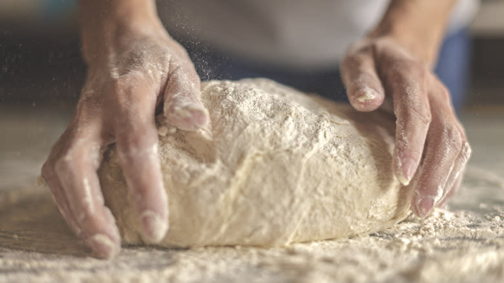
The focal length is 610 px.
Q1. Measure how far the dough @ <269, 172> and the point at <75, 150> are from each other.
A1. Around 10.0 centimeters.

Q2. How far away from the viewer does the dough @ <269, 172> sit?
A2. Its depth is about 31.5 centimeters.

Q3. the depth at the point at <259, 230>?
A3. Its depth is about 31.1 centimeters.

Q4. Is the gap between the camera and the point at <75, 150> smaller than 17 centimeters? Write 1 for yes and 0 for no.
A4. 0

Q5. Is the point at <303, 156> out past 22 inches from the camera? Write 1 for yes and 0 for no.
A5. 0

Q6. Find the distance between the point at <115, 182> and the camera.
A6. Around 32.3 centimeters.

